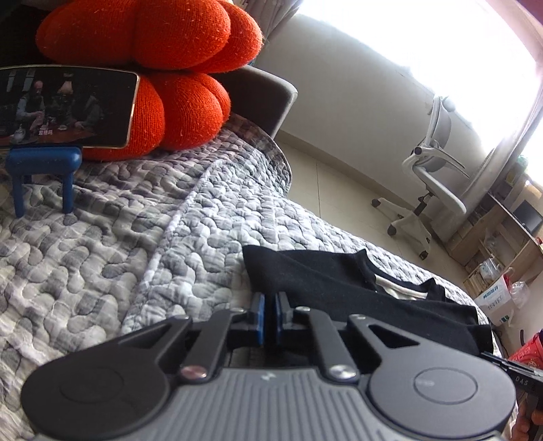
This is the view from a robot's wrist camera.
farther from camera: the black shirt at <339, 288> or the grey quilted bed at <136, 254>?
The black shirt.

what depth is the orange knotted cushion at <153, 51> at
0.205 m.

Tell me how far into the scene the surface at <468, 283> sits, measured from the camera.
1.605 m.

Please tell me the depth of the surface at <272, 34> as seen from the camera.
1.483 m.

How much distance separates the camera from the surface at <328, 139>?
1.964 m.

